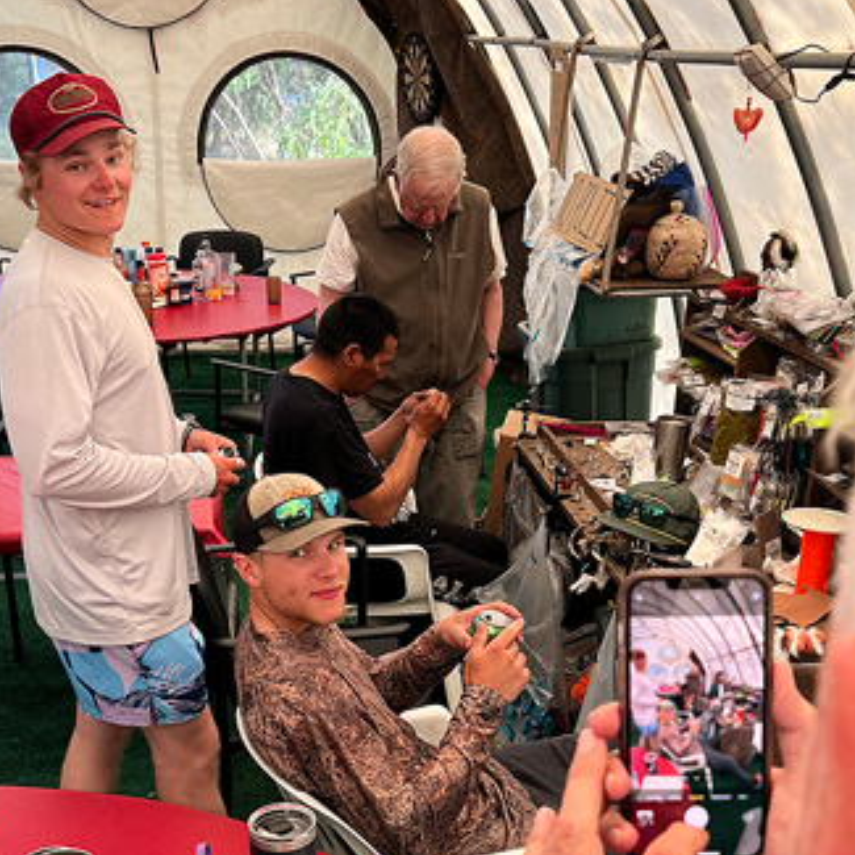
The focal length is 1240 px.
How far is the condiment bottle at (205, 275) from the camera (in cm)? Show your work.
Opposite edges: (206, 242), (208, 301)
True span ≈ 38.5 cm
Span in the image = √((208 - 206)² + (301 - 242)²) = 59 px
Distance from the camera = focal length · true span / span in the image = 1240 · 38.5 / 59 = 809.2 cm
